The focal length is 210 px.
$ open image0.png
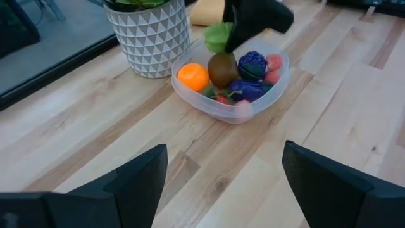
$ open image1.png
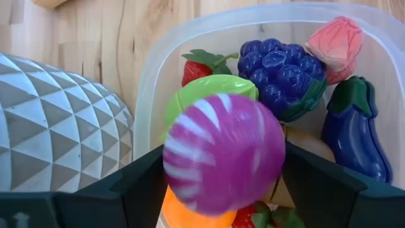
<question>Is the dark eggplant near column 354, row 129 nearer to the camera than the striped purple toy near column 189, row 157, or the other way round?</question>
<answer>the striped purple toy</answer>
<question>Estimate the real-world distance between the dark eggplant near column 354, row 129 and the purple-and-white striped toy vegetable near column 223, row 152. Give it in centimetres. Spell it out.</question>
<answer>ten centimetres</answer>
